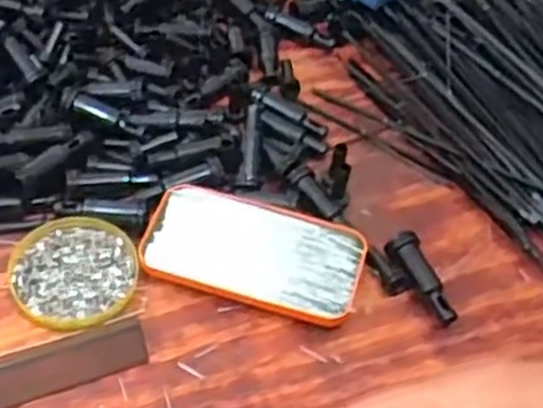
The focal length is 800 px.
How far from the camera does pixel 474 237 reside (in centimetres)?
58.9

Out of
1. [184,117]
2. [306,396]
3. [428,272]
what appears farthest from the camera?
[184,117]

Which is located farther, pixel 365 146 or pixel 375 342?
pixel 365 146

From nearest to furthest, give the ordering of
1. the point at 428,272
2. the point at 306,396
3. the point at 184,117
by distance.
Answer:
the point at 306,396 < the point at 428,272 < the point at 184,117

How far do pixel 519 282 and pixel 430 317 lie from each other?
76mm

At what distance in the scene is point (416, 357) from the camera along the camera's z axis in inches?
20.34

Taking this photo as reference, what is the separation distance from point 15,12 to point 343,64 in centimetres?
28.4

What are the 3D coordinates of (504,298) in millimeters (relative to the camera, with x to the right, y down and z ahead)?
(159, 65, 559)

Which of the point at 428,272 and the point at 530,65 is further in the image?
the point at 530,65

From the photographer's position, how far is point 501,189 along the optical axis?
606mm

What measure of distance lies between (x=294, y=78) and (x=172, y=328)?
10.02 inches

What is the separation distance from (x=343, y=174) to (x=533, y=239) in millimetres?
144

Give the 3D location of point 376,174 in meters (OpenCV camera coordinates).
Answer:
(0.080, -0.023, 0.615)

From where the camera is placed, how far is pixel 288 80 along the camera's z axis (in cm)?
66.7

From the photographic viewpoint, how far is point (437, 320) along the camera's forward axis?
0.532 metres

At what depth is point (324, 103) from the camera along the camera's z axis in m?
0.664

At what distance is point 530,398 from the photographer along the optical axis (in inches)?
9.52

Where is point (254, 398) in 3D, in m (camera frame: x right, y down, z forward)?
(-0.011, 0.119, 0.487)

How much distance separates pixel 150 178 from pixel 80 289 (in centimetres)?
10.4

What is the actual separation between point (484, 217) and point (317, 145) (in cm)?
13.5

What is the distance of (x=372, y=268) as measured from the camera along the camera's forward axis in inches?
21.77

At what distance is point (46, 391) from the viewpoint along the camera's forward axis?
471 mm

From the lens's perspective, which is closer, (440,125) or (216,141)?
(216,141)
